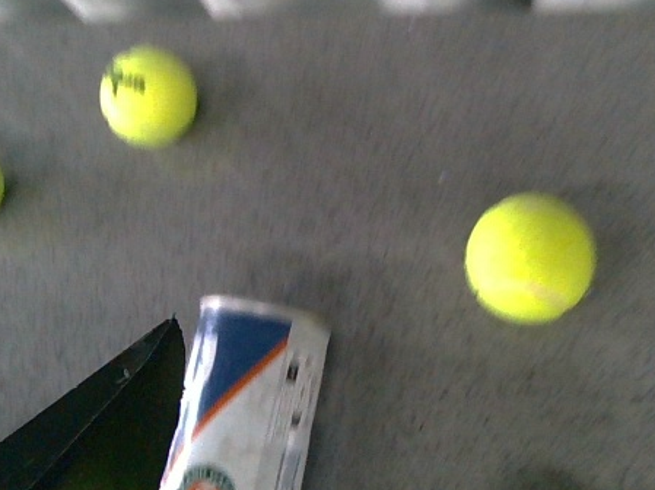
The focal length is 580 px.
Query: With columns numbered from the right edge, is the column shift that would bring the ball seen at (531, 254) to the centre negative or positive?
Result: Positive
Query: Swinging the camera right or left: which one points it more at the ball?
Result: Right
